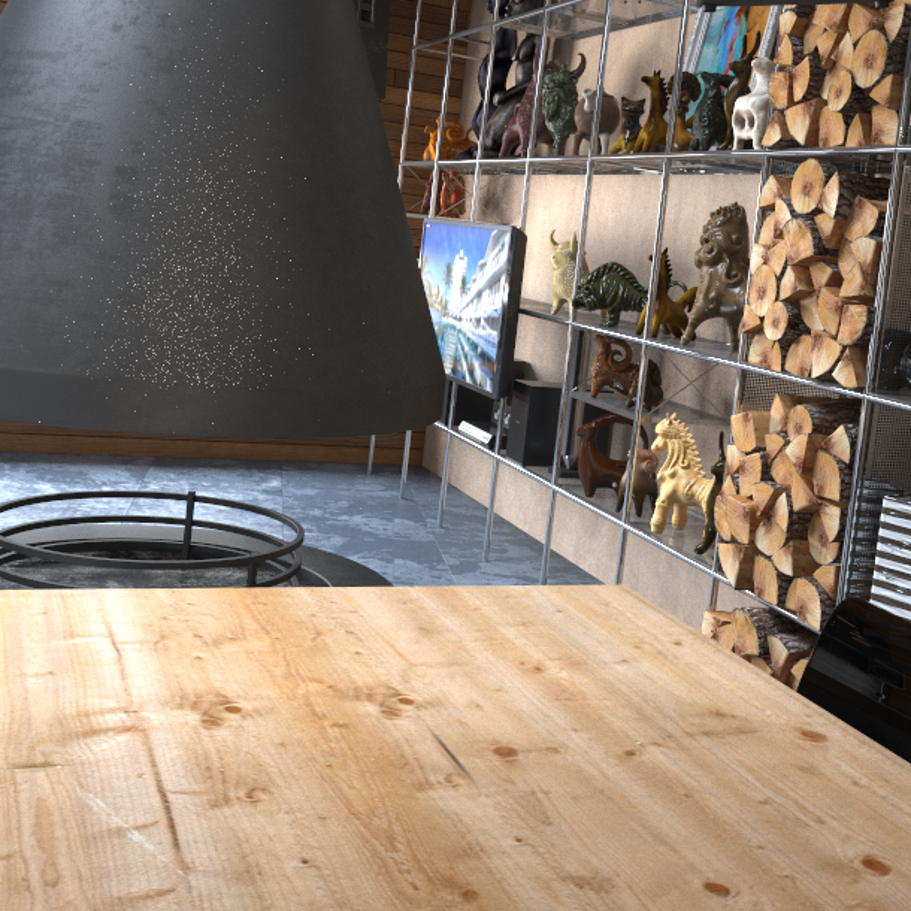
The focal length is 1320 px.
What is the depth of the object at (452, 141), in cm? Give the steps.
Endpoints: (427, 142), (476, 142)
True span ~ 23.1 cm
Span in the image = 476 - 427 = 49 px
Depth = focal length * true span / span in the image = 1320 * 23.1 / 49 = 622.3 cm
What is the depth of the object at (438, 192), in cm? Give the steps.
Endpoints: (438, 169), (426, 214)
True span ~ 22.8 cm
Span in the image = sqrt((438 - 426)**2 + (214 - 169)**2) = 47 px
Depth = focal length * true span / span in the image = 1320 * 22.8 / 47 = 640.3 cm
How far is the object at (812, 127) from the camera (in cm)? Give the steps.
Endpoints: (768, 125), (873, 122)
True span ~ 28.1 cm
Span in the image = sqrt((873 - 768)**2 + (125 - 122)**2) = 105 px
Depth = focal length * true span / span in the image = 1320 * 28.1 / 105 = 353.3 cm
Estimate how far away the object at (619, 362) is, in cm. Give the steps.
Endpoints: (591, 366), (656, 366)
True span ~ 22.1 cm
Span in the image = 656 - 591 = 65 px
Depth = focal length * true span / span in the image = 1320 * 22.1 / 65 = 448.8 cm
